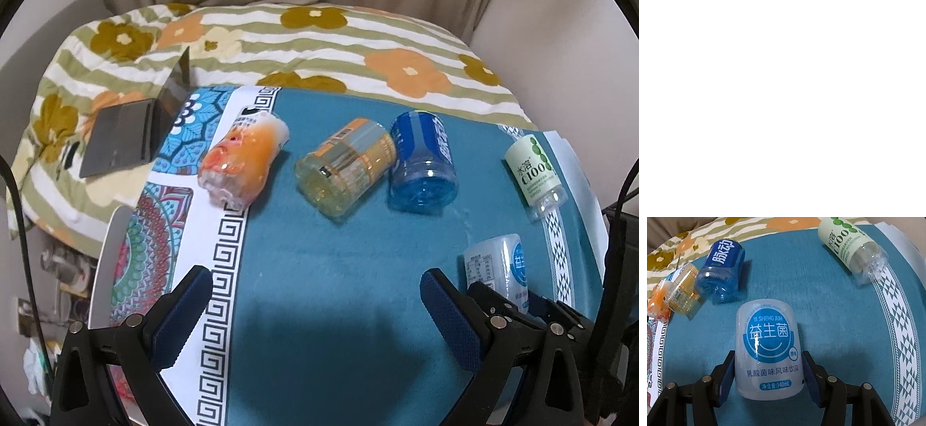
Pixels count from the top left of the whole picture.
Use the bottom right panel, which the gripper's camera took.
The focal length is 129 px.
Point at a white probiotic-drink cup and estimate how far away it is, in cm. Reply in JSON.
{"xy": [769, 346], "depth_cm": 8.7}
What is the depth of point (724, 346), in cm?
16.6
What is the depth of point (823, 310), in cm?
14.8
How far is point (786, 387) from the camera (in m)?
0.080
